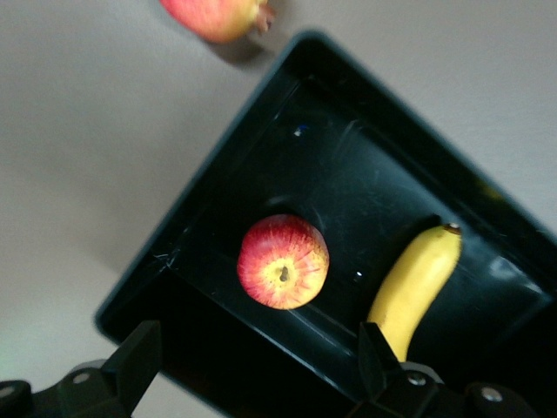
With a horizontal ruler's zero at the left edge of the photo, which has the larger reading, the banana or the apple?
the banana
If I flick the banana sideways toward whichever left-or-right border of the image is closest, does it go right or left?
right
